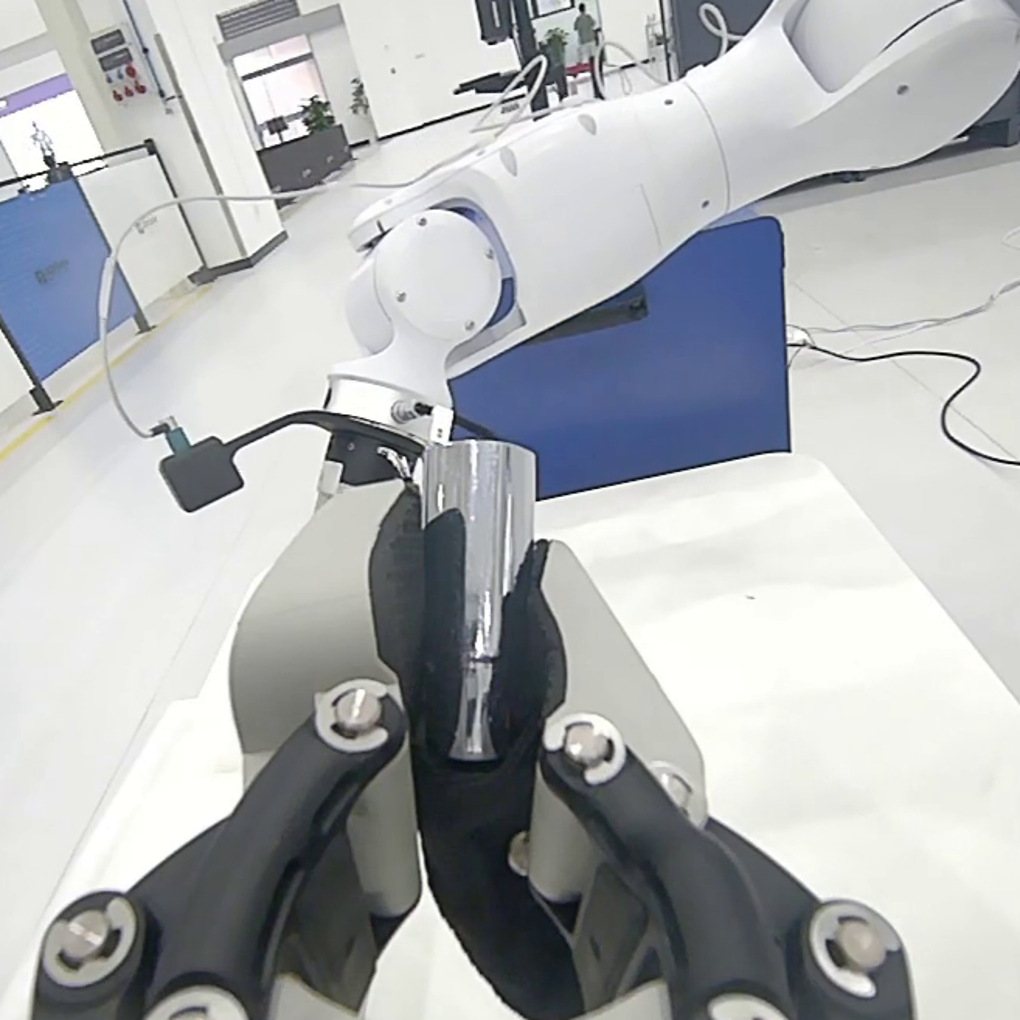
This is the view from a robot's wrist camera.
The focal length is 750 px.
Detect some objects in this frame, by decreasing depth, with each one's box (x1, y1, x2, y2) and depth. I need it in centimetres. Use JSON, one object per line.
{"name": "dark gray cabinet", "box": [259, 124, 352, 193], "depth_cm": 706.7}
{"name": "white barrier panel", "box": [78, 157, 205, 309], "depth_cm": 556.0}
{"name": "blue panel", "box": [452, 216, 790, 497], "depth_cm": 76.2}

